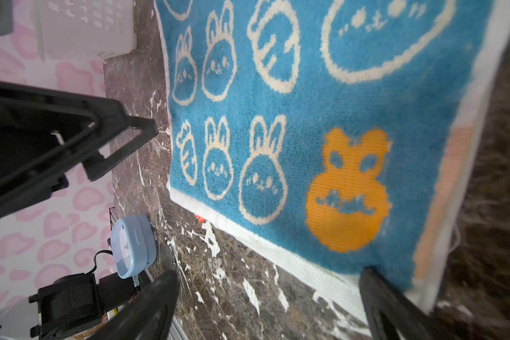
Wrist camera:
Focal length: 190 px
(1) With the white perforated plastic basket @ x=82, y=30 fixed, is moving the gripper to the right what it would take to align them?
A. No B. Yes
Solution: A. No
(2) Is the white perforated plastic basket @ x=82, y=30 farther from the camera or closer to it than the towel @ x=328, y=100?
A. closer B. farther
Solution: B. farther
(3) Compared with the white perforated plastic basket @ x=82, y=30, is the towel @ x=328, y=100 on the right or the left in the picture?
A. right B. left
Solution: A. right
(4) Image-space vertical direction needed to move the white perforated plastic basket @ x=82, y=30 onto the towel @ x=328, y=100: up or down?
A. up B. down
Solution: B. down
